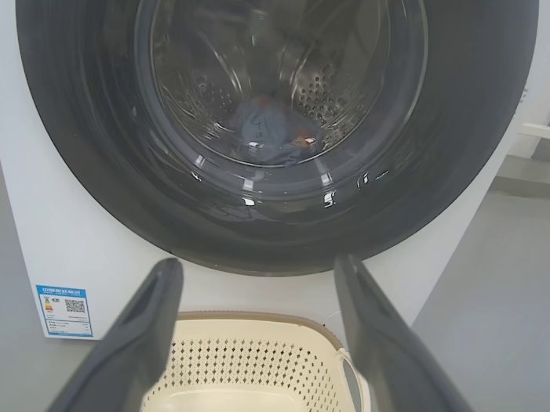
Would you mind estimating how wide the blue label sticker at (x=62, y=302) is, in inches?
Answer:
2.6 in
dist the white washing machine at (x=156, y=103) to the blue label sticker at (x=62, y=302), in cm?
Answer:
31.9 cm
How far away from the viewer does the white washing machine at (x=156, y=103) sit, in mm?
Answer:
402 mm
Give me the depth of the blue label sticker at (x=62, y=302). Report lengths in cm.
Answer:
52.2 cm
